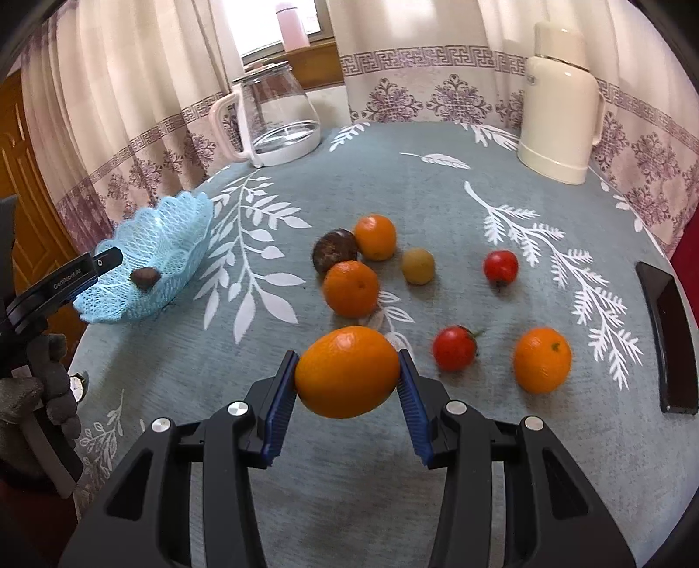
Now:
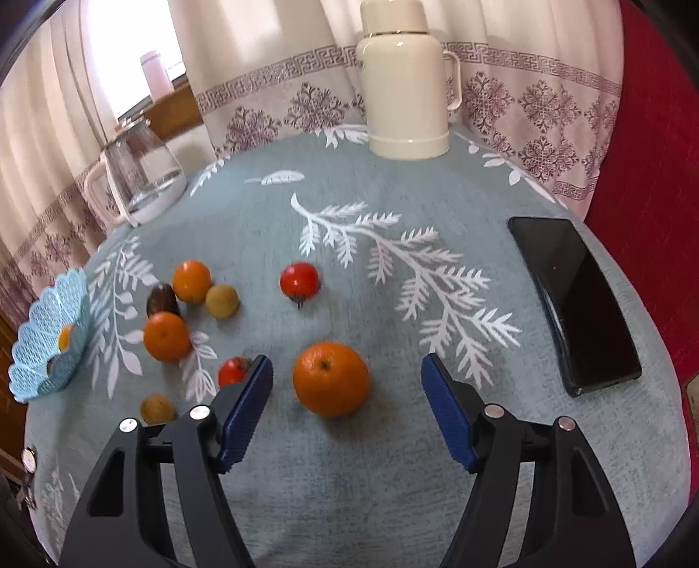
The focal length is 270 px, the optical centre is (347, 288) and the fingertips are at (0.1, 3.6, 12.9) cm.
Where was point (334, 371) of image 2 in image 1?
[561, 353]
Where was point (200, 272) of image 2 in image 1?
[391, 230]
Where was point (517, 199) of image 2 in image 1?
[640, 245]
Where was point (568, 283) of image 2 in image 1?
[669, 326]
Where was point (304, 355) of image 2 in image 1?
[528, 335]
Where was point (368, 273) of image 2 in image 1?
[553, 277]
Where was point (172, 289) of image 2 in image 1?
[355, 239]
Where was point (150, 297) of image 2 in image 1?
[323, 241]
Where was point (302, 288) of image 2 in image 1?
[510, 275]
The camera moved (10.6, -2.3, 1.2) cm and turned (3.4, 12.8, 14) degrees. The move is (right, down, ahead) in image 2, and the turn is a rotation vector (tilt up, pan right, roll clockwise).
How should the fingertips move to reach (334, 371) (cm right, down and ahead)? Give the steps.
Same point in image 1: (561, 353)
Lens distortion: too large to triangulate
Estimated depth ≈ 12.4 cm
Right of the camera ≈ -0.6 cm
Down from the camera ≈ 4.0 cm
Offset = (right, down, depth) − fingertips = (-0.6, 4.0, 12.4) − (0.1, 3.6, 12.9) = (-0.7, 0.4, -0.5) cm
Between the fingers? yes
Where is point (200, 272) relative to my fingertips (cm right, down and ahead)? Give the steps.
Same point in image 1: (391, 230)
Lens distortion: too large to triangulate
Estimated depth ≈ 21.1 cm
Right of the camera ≈ -12.8 cm
Down from the camera ≈ -1.3 cm
Offset = (right, down, depth) − fingertips = (-12.8, -1.3, 21.1) − (0.1, 3.6, 12.9) = (-12.9, -4.9, 8.2) cm
Between the fingers? no
